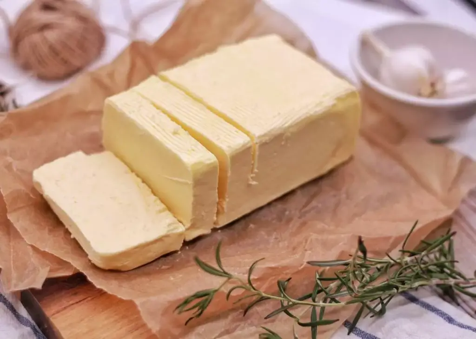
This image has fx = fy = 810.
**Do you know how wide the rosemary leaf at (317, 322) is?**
3 millimetres.

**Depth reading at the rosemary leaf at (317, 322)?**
468 millimetres.

